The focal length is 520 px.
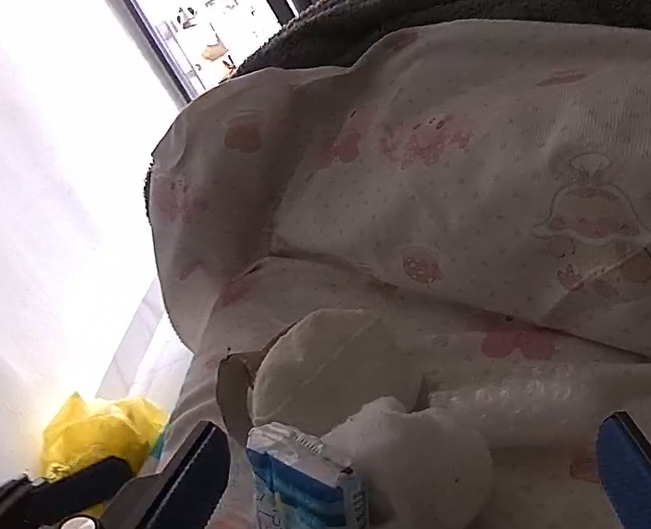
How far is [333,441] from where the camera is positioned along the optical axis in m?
0.155

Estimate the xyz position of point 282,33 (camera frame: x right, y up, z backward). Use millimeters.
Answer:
(-40, 187, -389)

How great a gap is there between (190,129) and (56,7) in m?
1.829

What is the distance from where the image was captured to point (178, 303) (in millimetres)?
471

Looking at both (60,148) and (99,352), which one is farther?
(60,148)

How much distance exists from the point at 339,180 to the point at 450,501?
0.237m

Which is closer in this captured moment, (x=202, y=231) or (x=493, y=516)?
(x=493, y=516)

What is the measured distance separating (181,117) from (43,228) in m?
1.193

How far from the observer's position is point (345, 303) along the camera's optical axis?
34.2 cm

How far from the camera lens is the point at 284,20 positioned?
2125 mm

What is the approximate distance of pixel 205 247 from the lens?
1.413ft

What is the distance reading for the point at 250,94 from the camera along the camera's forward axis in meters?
0.361

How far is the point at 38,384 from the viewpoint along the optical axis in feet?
3.764

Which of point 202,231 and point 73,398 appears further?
point 73,398

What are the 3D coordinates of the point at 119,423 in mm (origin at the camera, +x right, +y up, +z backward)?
(-467, -340, -1036)

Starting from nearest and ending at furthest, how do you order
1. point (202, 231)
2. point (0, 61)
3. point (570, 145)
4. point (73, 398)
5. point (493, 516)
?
point (493, 516)
point (570, 145)
point (202, 231)
point (73, 398)
point (0, 61)

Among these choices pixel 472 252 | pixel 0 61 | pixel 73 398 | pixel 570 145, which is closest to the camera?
pixel 570 145

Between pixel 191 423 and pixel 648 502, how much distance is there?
0.292m

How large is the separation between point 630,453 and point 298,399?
145mm

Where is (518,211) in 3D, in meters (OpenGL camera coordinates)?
(0.084, 0.024, -0.215)

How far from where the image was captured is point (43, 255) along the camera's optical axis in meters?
1.323

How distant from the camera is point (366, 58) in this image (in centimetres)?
34.5

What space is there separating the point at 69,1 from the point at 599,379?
225.4cm
